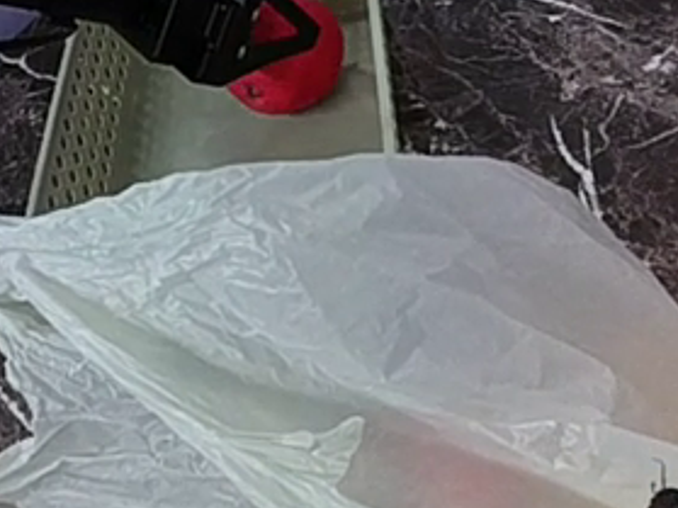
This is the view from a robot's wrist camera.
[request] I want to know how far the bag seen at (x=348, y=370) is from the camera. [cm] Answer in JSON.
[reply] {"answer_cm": 22.2}
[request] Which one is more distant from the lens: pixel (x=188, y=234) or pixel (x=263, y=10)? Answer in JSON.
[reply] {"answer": "pixel (x=263, y=10)"}
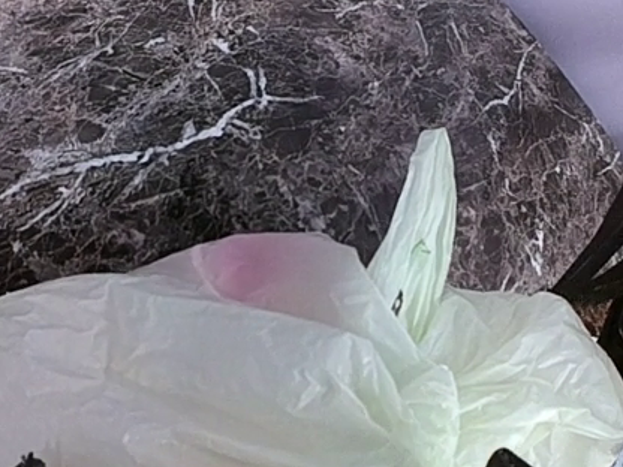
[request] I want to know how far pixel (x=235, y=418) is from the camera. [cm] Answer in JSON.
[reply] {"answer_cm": 12.1}
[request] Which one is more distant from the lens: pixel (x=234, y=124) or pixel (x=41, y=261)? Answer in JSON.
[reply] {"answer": "pixel (x=234, y=124)"}
